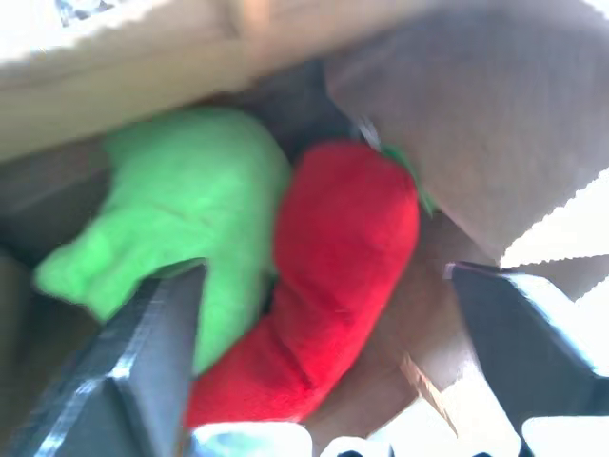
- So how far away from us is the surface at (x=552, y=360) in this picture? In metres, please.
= 0.065
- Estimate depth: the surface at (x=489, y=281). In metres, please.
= 0.086
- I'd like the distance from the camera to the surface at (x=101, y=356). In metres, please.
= 0.063
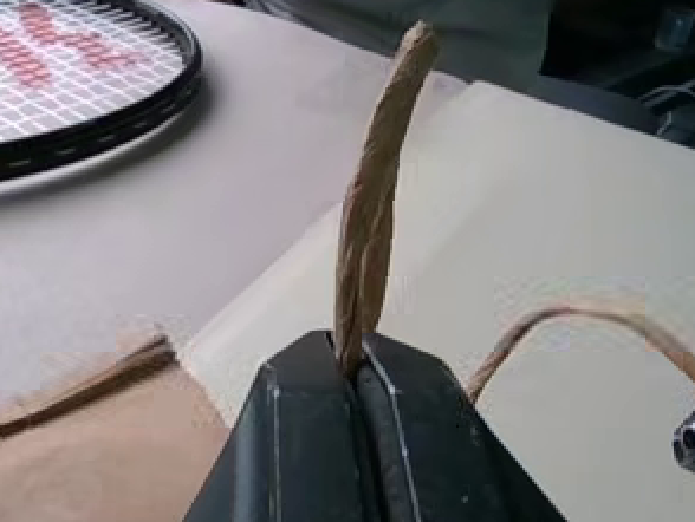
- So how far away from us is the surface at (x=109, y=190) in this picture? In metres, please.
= 0.441
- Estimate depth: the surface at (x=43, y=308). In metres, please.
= 0.361
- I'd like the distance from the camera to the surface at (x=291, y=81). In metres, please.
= 0.576
